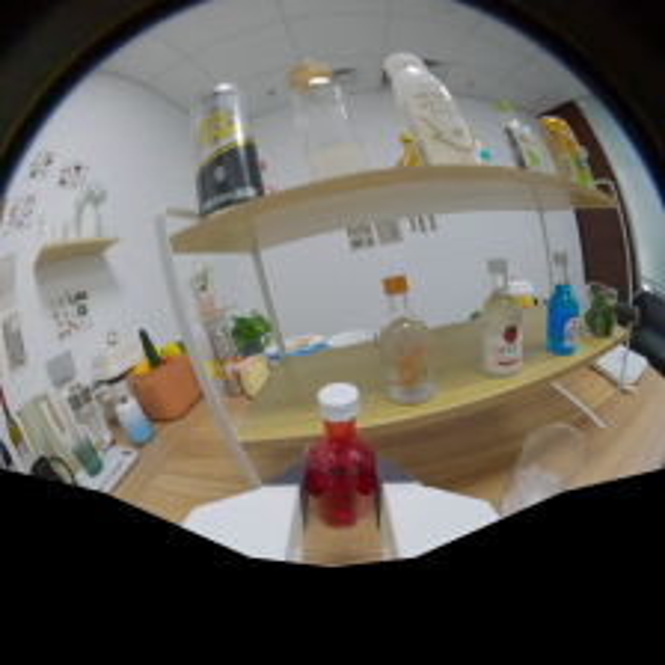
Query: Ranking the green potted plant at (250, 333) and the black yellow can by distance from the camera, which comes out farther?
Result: the green potted plant
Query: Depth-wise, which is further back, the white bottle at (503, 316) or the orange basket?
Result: the orange basket
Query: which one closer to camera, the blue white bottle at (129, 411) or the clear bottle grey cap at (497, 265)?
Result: the clear bottle grey cap
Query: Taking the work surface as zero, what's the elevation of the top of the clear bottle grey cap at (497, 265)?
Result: approximately 25.6 centimetres
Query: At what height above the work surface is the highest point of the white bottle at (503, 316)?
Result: approximately 24.6 centimetres
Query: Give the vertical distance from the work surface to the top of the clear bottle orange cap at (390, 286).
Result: approximately 25.4 centimetres
